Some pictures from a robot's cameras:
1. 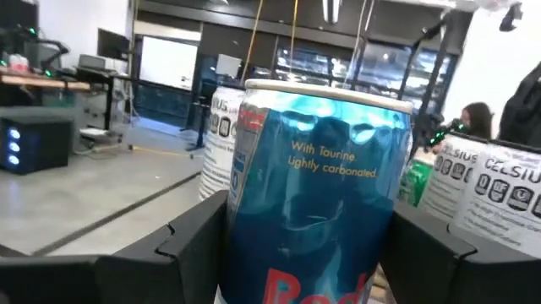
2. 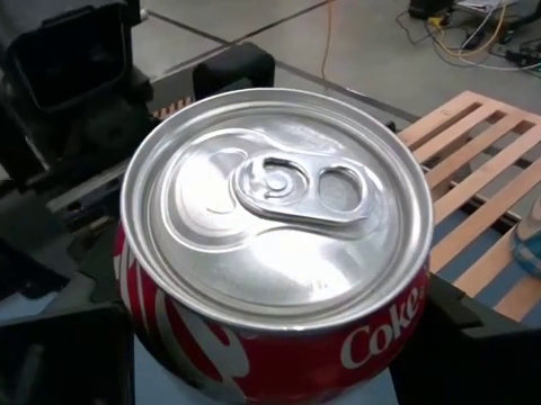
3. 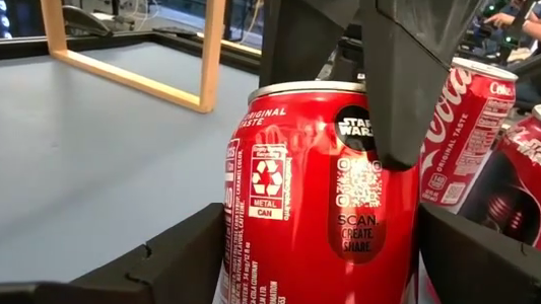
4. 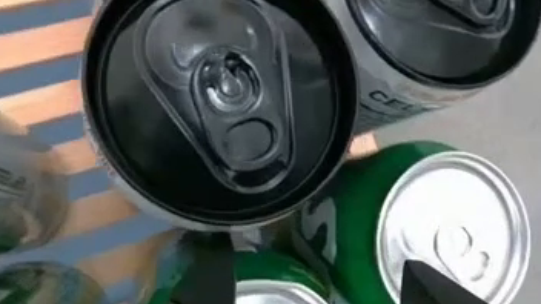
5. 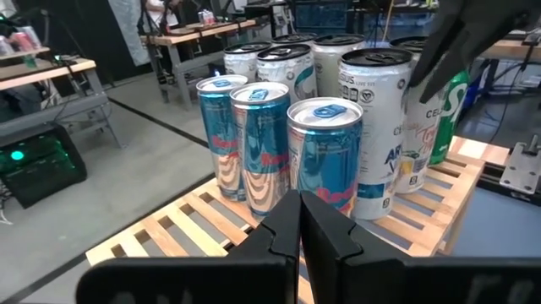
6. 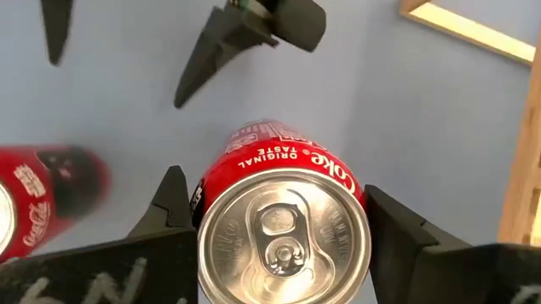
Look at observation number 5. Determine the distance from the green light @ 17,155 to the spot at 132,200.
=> 93.4 cm
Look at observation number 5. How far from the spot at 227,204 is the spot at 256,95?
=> 14.1 cm
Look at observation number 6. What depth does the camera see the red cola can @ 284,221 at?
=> 8.1 cm
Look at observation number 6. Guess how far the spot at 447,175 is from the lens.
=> 33.7 cm
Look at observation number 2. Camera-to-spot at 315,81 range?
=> 258.7 cm
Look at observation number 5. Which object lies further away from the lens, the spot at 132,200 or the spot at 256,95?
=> The spot at 132,200
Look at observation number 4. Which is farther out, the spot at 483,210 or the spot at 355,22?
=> The spot at 483,210
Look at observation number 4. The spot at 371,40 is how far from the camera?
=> 10.7 cm
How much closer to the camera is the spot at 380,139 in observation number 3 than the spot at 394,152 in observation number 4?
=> 8.1 cm
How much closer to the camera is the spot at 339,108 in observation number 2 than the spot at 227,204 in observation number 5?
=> 22.9 cm
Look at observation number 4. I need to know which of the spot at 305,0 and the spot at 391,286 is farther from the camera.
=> The spot at 391,286
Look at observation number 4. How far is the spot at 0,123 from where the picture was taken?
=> 15.9 cm
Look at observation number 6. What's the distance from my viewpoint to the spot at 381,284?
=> 8.3 cm
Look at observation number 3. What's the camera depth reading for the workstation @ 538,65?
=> 41.3 cm
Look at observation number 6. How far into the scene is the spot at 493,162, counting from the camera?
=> 35.5 cm
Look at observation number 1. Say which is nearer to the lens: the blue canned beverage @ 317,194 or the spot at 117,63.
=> The blue canned beverage @ 317,194
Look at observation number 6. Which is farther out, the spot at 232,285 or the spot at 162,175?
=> The spot at 162,175
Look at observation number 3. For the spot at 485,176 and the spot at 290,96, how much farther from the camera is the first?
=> 7.3 cm
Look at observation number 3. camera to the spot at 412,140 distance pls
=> 8.3 cm
